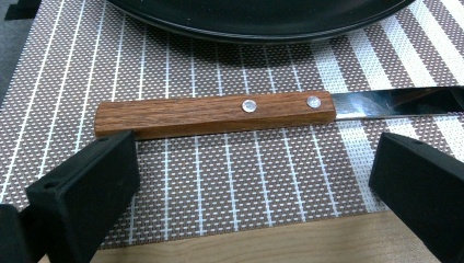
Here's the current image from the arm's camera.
What would you say the width of the brown wooden handle is? Give it in millimeters. Number only. Answer: 15
What distance is the steel blade from the camera at? Give it in millimeters. Number only. Answer: 107
how long is the brown wooden handle
Give it in millimeters. Number only. Answer: 97
Please compute the straight-line distance between the brown wooden handle at (215, 114) and the steel blade at (399, 102). Give it in millimeters. Number only. Answer: 84
